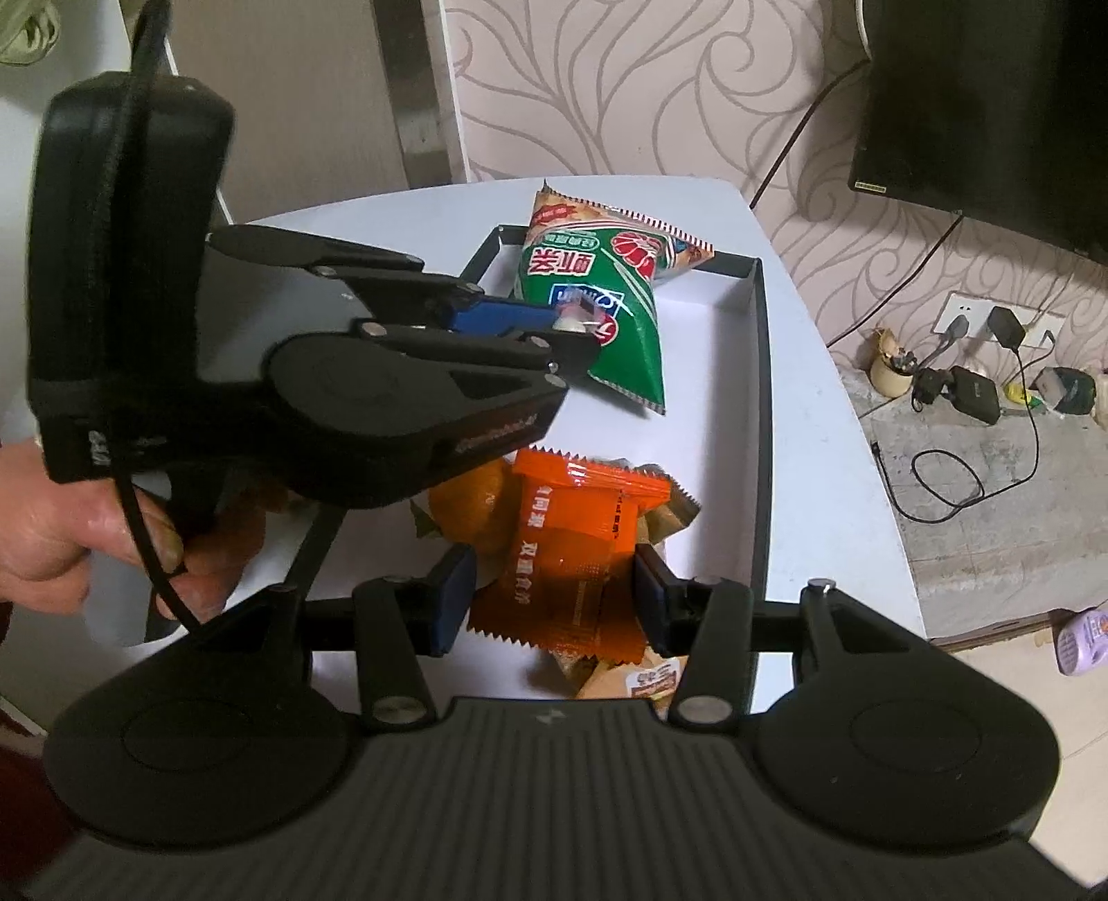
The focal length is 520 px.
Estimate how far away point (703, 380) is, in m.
0.279
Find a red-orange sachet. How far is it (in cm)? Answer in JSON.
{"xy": [563, 586], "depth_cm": 13.9}
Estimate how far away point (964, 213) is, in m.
0.433
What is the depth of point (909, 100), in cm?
34.9
